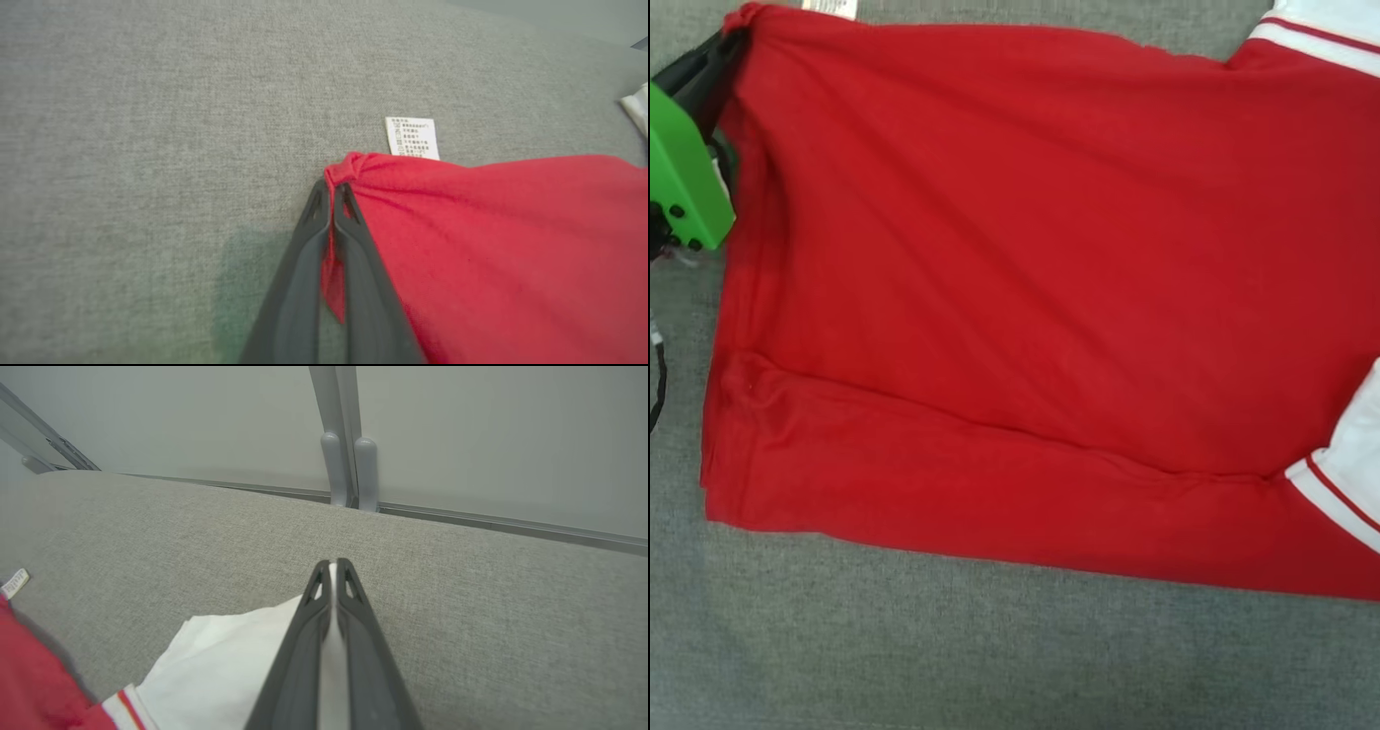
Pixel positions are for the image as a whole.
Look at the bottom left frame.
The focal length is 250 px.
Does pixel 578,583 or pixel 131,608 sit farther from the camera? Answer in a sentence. Depth comparison of pixel 578,583 and pixel 131,608: the farther is pixel 131,608.
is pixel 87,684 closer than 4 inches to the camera No
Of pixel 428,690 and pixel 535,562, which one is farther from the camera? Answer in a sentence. Of pixel 535,562 and pixel 428,690, the one sitting further away is pixel 535,562.
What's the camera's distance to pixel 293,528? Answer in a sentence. The camera sees pixel 293,528 at a depth of 8.3 inches.
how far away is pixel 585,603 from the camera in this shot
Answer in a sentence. In camera coordinates, pixel 585,603 has a depth of 5.7 inches.
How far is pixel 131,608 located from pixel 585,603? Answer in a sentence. The distance of pixel 131,608 from pixel 585,603 is about 11.8 inches.
